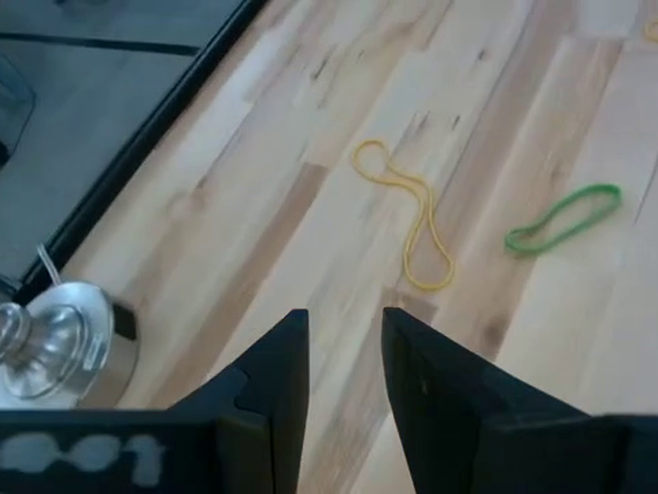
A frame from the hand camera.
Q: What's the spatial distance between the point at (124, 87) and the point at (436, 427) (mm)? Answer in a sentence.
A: The actual distance between the point at (124, 87) and the point at (436, 427) is close to 2658 mm.
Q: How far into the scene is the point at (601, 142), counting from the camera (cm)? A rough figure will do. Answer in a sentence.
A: The distance between the lens and the point at (601, 142) is 32 cm.
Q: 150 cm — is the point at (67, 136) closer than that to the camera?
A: Nope.
